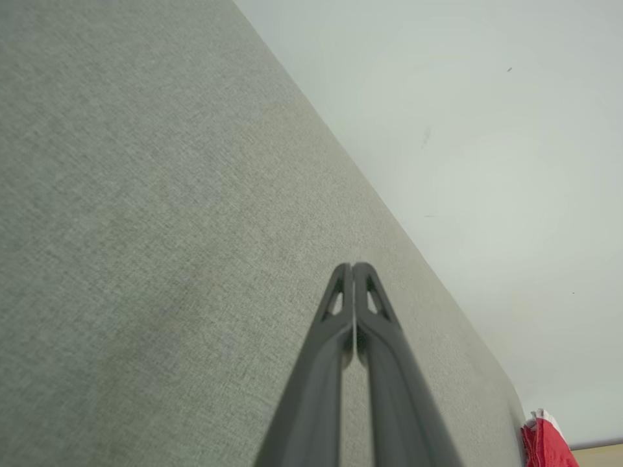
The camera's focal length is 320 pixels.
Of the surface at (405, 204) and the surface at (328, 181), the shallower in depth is the surface at (328, 181).
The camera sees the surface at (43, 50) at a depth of 13.9 centimeters.
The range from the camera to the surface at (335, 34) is 50.9 centimeters.
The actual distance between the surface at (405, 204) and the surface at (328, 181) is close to 43.1 centimeters.
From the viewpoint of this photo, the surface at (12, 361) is 9.8 centimeters away.
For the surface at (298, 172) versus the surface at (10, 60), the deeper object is the surface at (298, 172).
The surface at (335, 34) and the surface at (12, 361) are 56.4 centimeters apart.
